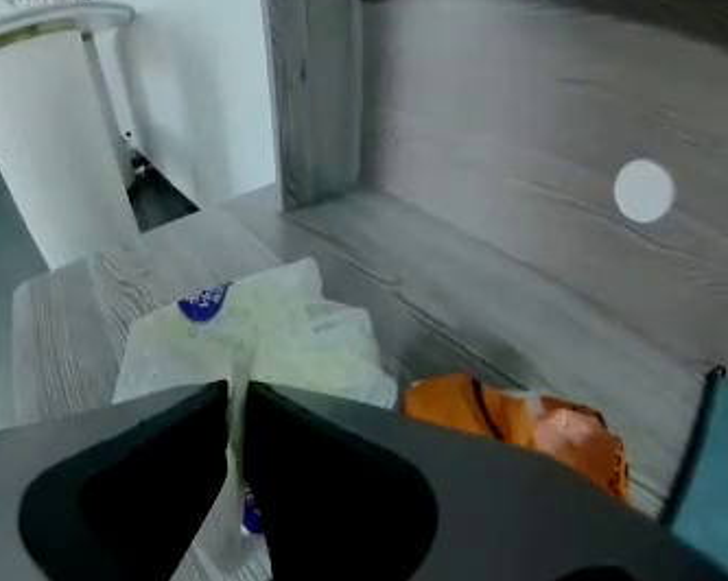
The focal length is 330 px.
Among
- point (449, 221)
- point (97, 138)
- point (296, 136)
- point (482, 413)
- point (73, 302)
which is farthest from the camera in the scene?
point (97, 138)

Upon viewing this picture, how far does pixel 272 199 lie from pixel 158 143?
1.017 metres

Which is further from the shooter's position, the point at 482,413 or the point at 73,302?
the point at 73,302

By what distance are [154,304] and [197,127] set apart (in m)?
0.697

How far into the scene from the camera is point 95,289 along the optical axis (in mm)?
251

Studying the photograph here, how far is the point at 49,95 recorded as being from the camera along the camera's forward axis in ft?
1.229

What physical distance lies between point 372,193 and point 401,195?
0.037 meters

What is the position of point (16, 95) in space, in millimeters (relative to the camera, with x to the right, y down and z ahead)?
(-630, -360, 318)

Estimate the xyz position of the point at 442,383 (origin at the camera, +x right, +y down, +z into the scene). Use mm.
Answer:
(46, 52, 199)

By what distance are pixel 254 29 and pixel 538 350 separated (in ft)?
1.880

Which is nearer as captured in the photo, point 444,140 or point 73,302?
point 73,302

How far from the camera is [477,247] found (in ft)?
1.199

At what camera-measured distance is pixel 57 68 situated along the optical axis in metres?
0.364

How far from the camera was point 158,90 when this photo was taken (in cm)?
80.7

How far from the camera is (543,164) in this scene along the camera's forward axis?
11.54 inches

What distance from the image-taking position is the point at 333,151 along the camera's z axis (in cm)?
38.3

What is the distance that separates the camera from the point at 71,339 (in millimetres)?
207
